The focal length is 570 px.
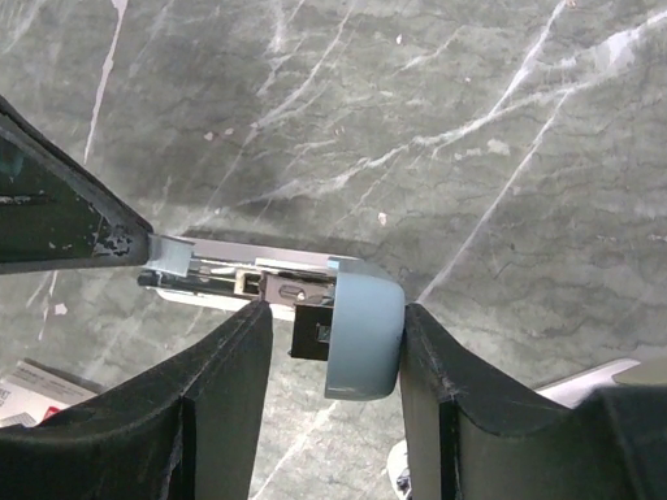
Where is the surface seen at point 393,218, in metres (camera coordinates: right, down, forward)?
(0.025, -0.013, 0.234)

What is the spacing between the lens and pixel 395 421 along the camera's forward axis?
232mm

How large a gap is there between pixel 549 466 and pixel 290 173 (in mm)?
218

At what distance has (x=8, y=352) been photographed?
12.18 inches

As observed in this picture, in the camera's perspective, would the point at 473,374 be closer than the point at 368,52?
Yes

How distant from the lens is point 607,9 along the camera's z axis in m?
0.206

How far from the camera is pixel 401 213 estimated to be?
9.17 inches

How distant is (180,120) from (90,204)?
9.1 centimetres

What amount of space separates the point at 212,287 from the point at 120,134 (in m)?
0.109

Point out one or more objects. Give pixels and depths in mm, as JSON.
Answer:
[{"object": "raised lid", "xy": [367, 331], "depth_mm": 124}]

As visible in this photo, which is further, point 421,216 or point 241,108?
point 241,108

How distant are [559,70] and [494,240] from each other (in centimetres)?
7.0

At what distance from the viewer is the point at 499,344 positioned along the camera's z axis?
21.8 centimetres

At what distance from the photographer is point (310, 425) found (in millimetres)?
246

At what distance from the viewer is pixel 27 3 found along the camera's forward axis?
30.9 cm

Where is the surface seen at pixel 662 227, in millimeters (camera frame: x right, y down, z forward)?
(119, -8, 198)

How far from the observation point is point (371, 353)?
12.4cm

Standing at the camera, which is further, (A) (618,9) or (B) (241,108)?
(B) (241,108)
